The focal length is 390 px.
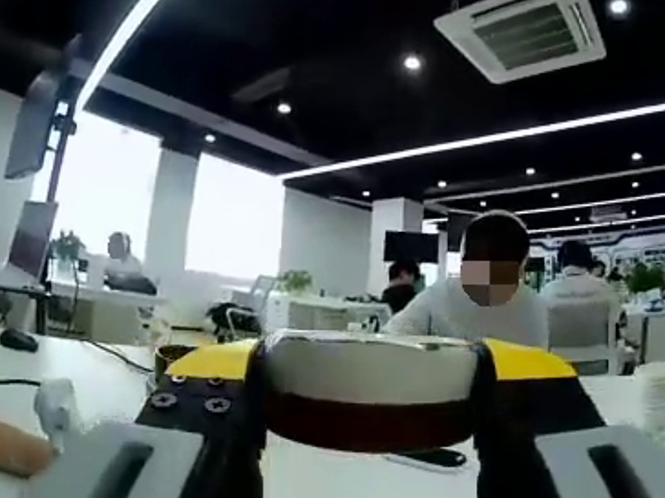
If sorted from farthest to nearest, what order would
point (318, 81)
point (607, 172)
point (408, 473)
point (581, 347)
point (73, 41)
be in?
point (607, 172)
point (318, 81)
point (581, 347)
point (73, 41)
point (408, 473)

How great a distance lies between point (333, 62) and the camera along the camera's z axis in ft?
10.11

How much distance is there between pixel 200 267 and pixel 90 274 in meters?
2.73

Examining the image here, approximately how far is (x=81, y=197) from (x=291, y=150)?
280.6cm

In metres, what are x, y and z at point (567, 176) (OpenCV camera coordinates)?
(3.262, -0.894, 4.590)

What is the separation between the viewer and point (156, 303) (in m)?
2.25

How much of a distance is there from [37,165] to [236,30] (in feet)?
8.36

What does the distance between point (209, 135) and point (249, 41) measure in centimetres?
219.3

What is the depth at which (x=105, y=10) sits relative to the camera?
2.34 m

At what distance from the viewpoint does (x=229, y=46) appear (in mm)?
2958

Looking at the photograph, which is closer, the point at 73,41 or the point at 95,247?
the point at 73,41

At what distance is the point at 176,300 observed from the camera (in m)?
4.59

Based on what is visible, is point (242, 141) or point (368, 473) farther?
point (242, 141)

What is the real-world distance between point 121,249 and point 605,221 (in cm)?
606.3

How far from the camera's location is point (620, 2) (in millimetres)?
1666

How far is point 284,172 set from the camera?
5365 millimetres

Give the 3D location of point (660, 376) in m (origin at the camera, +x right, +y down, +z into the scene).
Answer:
(0.399, 0.192, 0.337)

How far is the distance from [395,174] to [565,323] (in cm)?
374.1

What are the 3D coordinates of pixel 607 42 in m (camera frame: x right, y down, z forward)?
(2.151, -1.506, 2.109)

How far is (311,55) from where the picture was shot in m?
3.01

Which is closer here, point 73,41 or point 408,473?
point 408,473

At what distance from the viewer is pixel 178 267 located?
183.19 inches

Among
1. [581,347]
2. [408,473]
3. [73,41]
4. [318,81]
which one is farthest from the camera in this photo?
[318,81]
